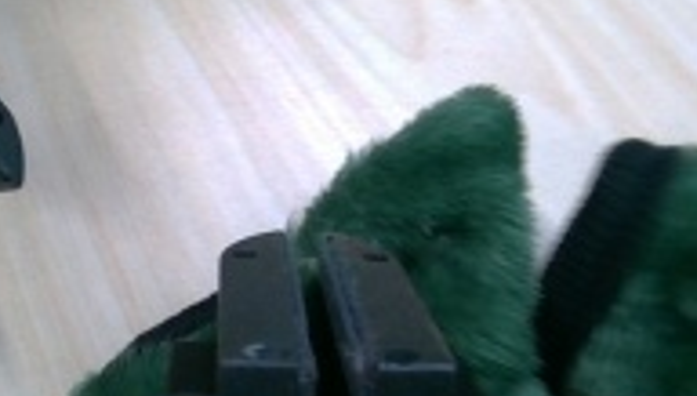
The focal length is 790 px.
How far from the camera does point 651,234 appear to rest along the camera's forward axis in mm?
131

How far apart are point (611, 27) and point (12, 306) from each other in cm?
15.5

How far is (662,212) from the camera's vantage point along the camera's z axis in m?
0.131

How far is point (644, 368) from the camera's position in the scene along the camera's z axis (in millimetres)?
127

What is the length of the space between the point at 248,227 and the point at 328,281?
77 millimetres

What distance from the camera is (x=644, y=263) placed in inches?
5.15

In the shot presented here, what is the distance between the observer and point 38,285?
0.512 feet

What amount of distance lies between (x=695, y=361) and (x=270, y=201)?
0.282ft

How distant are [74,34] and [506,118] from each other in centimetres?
12.4

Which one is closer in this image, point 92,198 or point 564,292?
point 564,292

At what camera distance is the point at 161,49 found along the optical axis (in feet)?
0.627

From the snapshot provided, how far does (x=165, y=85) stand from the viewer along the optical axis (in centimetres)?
18.6

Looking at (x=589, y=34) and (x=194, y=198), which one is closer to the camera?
(x=194, y=198)

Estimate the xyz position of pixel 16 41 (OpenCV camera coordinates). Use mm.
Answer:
(-83, -39, 189)

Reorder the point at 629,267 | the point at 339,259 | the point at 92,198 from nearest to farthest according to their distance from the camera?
1. the point at 339,259
2. the point at 629,267
3. the point at 92,198

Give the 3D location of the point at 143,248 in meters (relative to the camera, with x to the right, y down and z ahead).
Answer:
(-0.044, 0.011, 0.163)

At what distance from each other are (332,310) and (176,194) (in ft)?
0.298

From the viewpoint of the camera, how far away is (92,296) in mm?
156

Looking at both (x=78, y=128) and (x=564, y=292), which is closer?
(x=564, y=292)

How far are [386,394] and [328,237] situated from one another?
1.31 inches

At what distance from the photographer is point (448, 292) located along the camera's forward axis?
0.100m

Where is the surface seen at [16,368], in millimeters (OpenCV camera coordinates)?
(-65, 34, 146)

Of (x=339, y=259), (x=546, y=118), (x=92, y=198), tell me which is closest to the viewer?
(x=339, y=259)
